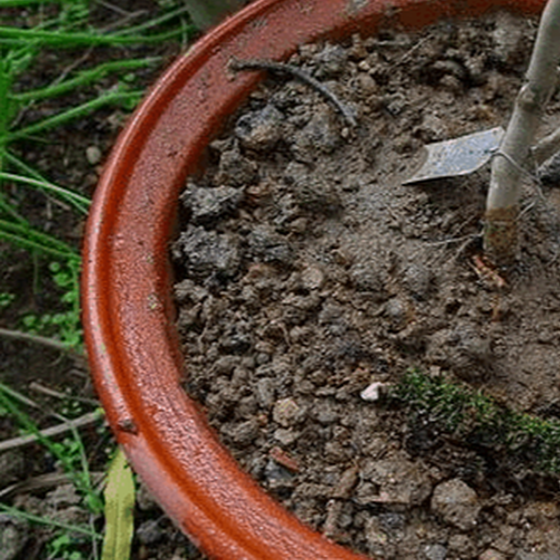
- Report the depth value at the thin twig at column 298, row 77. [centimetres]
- About 84.8 centimetres from the camera.
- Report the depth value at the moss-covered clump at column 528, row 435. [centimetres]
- About 76.3 centimetres from the camera.
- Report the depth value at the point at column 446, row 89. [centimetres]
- About 85.8 centimetres from the camera.
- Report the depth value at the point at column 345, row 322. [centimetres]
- About 79.5 centimetres from the camera.
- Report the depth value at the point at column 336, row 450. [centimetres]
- About 76.7 centimetres from the camera.
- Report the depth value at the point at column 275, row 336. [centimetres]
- About 79.3 centimetres from the camera.
